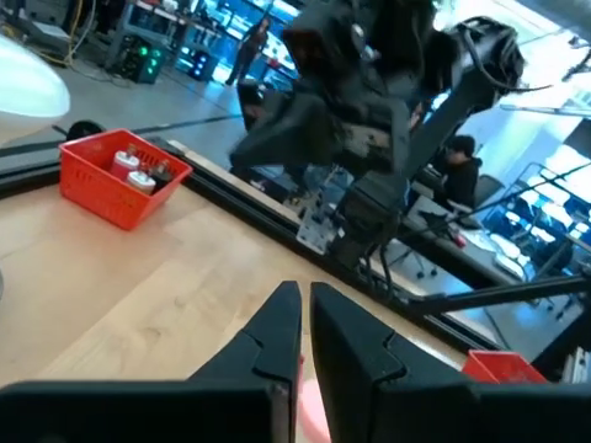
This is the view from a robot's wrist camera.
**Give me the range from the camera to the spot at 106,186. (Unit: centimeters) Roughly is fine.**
Close to 40 cm.

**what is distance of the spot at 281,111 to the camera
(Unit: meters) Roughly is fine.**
That's 0.33 m.

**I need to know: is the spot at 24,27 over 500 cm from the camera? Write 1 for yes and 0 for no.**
0

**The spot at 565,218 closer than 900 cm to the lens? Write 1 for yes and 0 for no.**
1

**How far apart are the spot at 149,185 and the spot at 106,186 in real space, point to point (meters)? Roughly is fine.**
Roughly 0.07 m.

